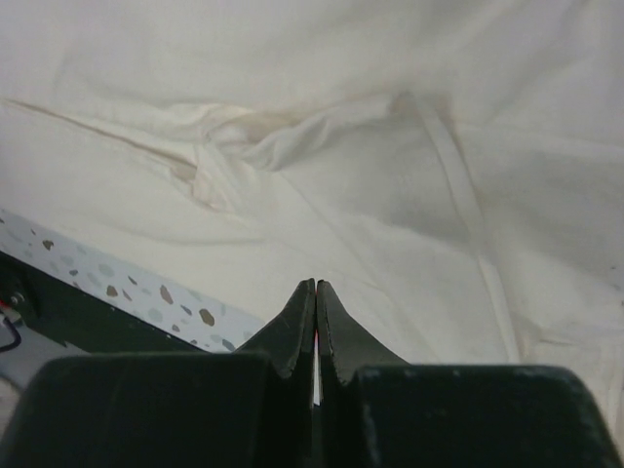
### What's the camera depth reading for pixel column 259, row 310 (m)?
0.279 meters.

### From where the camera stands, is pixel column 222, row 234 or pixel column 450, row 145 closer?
Pixel column 450, row 145.

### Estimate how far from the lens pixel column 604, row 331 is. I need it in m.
0.182 meters.

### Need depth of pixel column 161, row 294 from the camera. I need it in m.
0.322 meters.

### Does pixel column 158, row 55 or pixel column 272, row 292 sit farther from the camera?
Pixel column 272, row 292.

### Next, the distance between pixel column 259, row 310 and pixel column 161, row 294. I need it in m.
0.100 meters.

